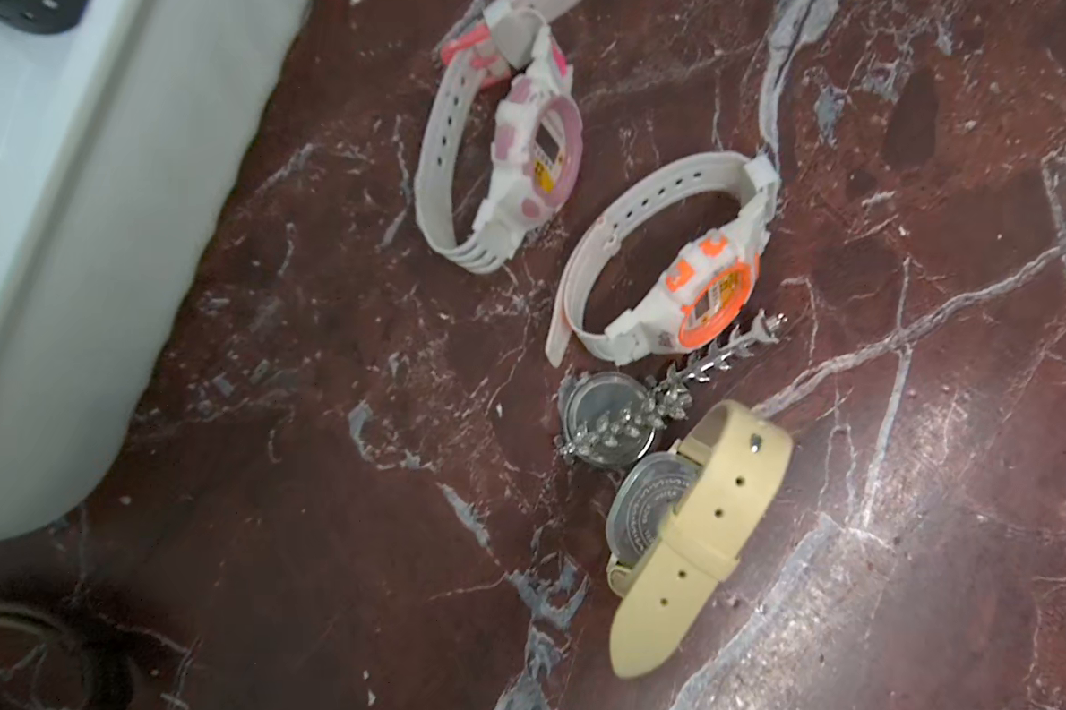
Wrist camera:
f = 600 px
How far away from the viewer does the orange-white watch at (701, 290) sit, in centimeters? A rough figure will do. 15 centimeters
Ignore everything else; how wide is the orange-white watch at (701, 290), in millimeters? 49 millimeters
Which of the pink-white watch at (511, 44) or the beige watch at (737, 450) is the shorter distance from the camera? the beige watch
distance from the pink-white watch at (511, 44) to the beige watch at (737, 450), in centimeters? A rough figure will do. 13 centimeters
